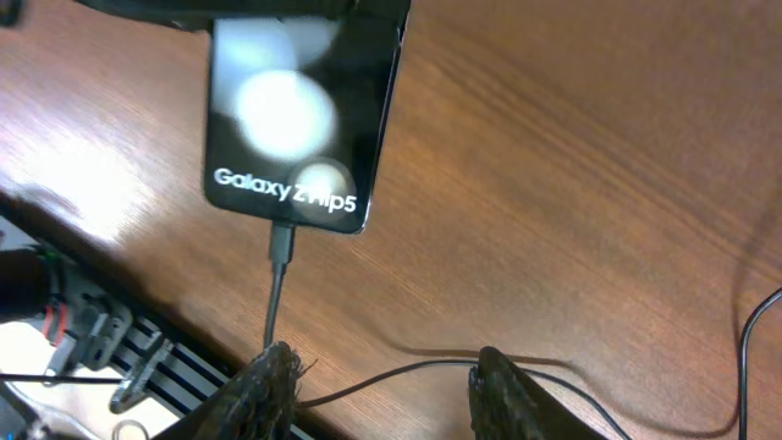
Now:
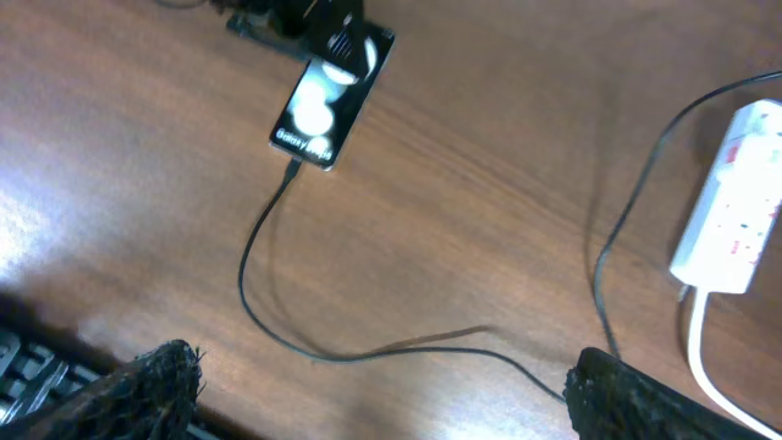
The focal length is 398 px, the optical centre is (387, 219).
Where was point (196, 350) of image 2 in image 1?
[289, 341]
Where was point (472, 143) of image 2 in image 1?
[622, 140]
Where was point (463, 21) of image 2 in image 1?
out of view
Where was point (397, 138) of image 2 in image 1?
[528, 128]
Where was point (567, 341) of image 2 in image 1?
[712, 392]
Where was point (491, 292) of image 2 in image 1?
[622, 323]
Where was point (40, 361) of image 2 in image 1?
[148, 334]
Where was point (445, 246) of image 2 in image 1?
[572, 262]
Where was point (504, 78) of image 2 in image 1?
[678, 55]
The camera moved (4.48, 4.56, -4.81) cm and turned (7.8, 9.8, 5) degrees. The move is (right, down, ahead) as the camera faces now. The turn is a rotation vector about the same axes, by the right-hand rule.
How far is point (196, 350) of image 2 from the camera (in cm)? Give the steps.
In image 1: (289, 341)
Lens distortion: small
Corrected for the turn = (289, 341) rotated by (-7.8, -9.8, -5) degrees = (220, 425)
Parallax in y = 425 − 350 = 75 px
Pixels from centre = 425 − 219 = 206 px
Depth = (focal length × move down − pixels from centre × move ahead) ÷ parallax = (398 × 4.56 − 206 × (-4.81)) ÷ 75 = (1814.88 − (-990.86)) ÷ 75 = 2805.74 ÷ 75 = 37.4 cm
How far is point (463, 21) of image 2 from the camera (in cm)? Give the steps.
In image 1: out of view, so can't triangulate
Depth by eye ≈ 43.3 cm
